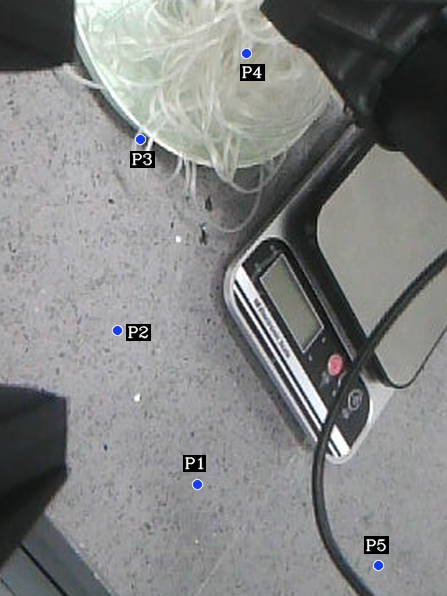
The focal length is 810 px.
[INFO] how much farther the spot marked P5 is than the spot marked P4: 19.7 cm
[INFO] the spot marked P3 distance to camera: 38.4 cm
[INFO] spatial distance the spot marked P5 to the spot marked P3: 32.3 cm
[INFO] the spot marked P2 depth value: 38.3 cm
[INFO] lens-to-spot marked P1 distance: 42.5 cm
